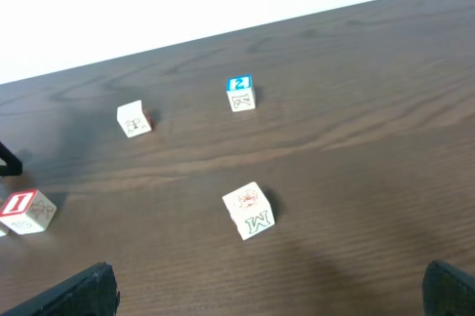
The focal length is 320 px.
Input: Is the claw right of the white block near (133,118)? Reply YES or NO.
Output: YES
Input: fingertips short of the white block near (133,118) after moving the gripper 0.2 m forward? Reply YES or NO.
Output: YES
